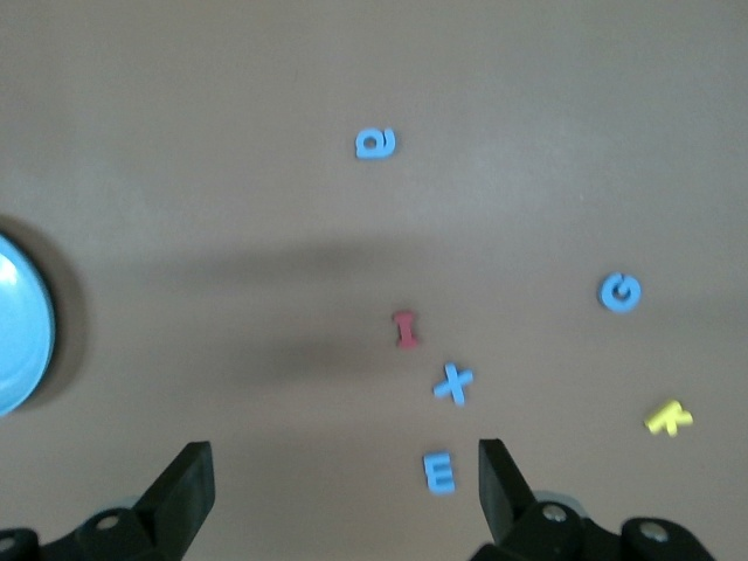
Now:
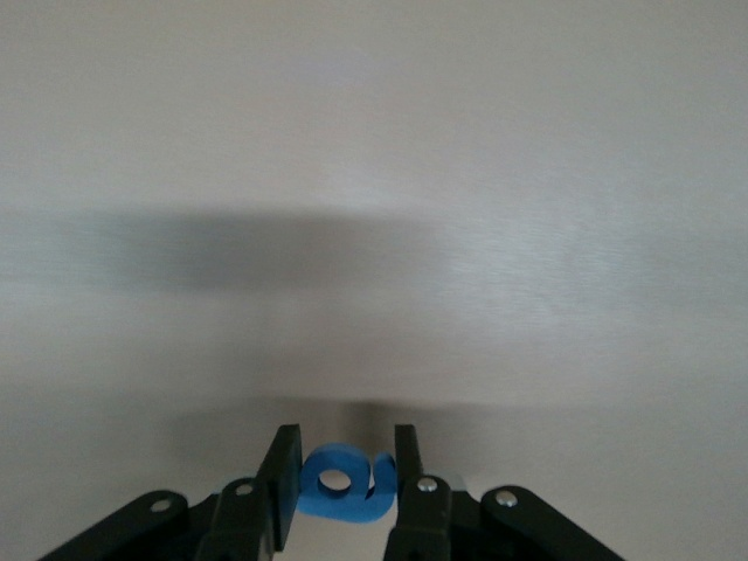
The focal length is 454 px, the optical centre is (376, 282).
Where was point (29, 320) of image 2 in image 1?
[203, 109]
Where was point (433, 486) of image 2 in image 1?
on the gripper
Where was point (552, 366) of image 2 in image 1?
[443, 90]
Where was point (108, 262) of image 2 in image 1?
[234, 75]
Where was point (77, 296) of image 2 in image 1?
[223, 94]
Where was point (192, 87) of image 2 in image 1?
out of view
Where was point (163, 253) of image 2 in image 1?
[258, 66]
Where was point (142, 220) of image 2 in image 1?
[246, 53]
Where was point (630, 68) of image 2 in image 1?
out of view
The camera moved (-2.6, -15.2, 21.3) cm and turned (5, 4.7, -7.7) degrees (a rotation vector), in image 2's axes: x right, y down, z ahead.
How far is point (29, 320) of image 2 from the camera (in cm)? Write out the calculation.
In image 1: (203, 109)
Lens distortion: small
Corrected for the turn = (203, 109) rotated by (-5, -4.7, 7.7) degrees = (188, 124)
Parallax in y = 124 - 320 = -196 px
Pixels from centre = 124 - 282 = -158 px
Depth = (focal length * move down - pixels from centre * move ahead) / parallax = (454 * (-15.2) - (-158) * 21.3) / (-196) = (-6900.8 - (-3365.4)) / (-196) = -3535.4 / (-196) = 18.0 cm
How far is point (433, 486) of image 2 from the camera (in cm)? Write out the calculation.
In image 1: it moves with the camera, so can't triangulate
Depth: about 11.5 cm
